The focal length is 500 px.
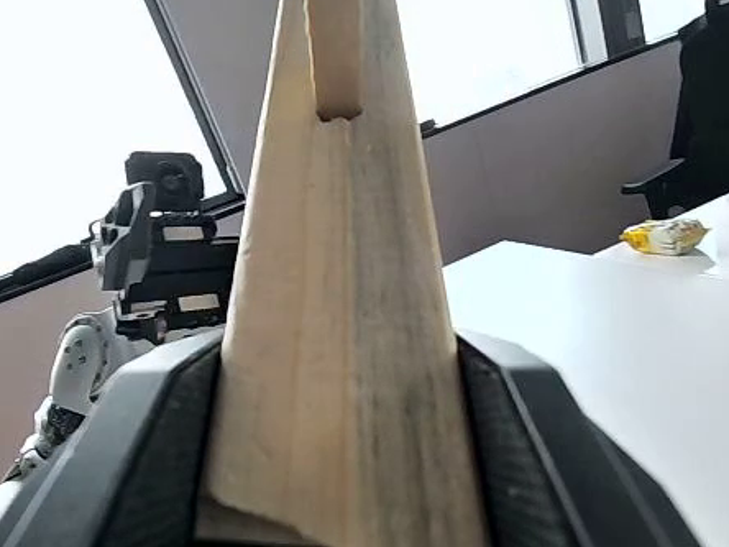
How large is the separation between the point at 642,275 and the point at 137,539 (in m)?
0.775

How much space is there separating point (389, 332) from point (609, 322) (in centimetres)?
61.1

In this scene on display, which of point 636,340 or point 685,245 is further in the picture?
point 685,245

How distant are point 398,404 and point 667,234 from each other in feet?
2.536

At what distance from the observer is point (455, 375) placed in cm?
8.3

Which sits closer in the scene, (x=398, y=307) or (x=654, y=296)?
(x=398, y=307)

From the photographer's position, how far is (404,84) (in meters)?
0.134

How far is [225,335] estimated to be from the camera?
0.089 meters

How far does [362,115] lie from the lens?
0.126 meters

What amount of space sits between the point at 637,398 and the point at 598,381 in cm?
4.8

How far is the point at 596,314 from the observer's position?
64.8 centimetres

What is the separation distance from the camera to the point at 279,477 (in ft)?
0.239

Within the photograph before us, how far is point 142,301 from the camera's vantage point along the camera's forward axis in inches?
10.16

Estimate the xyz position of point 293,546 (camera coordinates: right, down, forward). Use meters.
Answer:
(-0.010, 0.039, 0.068)

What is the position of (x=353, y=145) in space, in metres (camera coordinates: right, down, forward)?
(-0.003, -0.030, 0.120)

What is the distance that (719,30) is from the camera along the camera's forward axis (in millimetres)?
1476

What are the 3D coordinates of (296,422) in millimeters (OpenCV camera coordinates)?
(-11, 24, 78)

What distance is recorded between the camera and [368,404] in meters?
0.080

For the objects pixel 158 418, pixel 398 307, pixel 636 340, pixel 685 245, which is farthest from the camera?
pixel 685 245

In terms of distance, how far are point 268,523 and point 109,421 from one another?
0.087ft

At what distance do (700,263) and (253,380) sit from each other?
2.509 feet

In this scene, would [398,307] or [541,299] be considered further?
[541,299]

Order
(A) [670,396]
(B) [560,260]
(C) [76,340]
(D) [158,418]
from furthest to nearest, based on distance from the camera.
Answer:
(B) [560,260], (A) [670,396], (C) [76,340], (D) [158,418]
